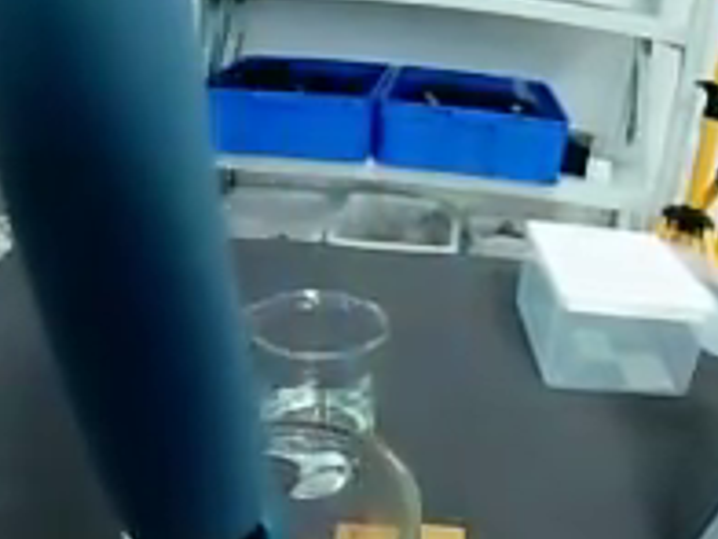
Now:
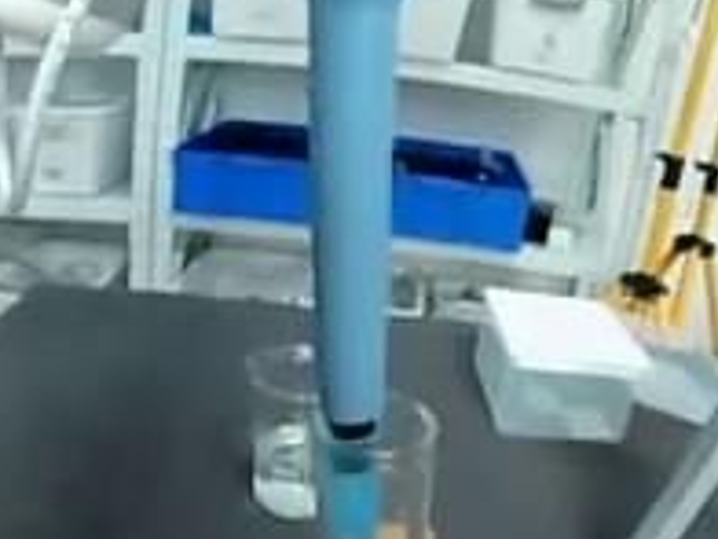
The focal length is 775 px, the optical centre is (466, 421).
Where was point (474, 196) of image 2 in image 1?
[509, 127]
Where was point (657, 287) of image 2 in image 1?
[702, 221]
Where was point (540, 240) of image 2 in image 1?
[578, 172]
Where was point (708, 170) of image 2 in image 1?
out of view
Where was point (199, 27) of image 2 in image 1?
out of view
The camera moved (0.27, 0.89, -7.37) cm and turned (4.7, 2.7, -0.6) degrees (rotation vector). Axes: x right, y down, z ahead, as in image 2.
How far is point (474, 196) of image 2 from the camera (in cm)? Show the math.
In image 1: (509, 127)
Lens distortion: too large to triangulate
Depth ≈ 171.1 cm
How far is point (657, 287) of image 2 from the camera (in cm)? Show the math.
In image 1: (702, 221)
Lens distortion: too large to triangulate
Depth ≈ 174.1 cm
